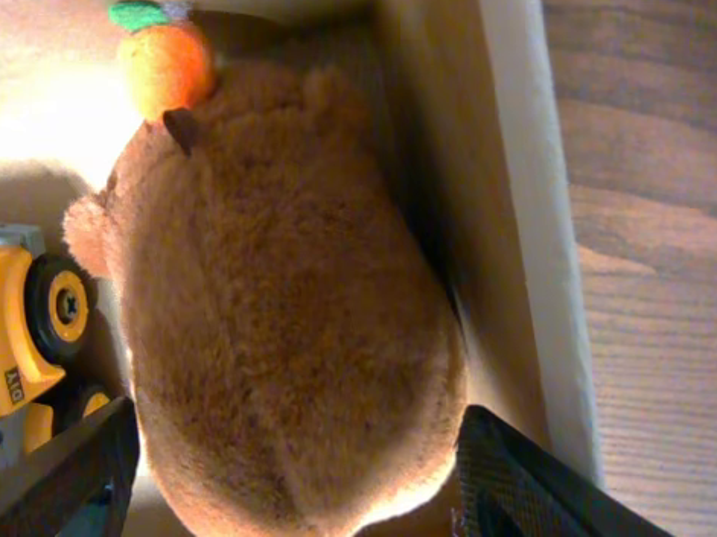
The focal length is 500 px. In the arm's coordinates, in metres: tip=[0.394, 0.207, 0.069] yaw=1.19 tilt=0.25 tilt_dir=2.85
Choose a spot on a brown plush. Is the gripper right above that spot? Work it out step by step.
Brown plush: pixel (286, 324)
Where the gripper would land: (294, 442)
Offset right in the picture ≈ -0.002 m
Offset up in the picture ≈ 0.022 m
Picture right, in the arm's axes = (cos(yaw), sin(yaw)) = (cos(1.19), sin(1.19)) = (0.372, 0.928)
Picture up, in the arm's axes = (-sin(yaw), cos(yaw)) = (-0.928, 0.372)
Move = offset right × picture right + offset up × picture up = -0.002 × (0.372, 0.928) + 0.022 × (-0.928, 0.372) = (-0.021, 0.006) m
Target = tip + move = (0.394, 0.207) + (-0.021, 0.006) = (0.373, 0.213) m
Length of the move = √((-0.021)² + 0.006²) = 0.022 m
Lined up (within 0.02 m)? 0.022 ≥ 0.02, so no
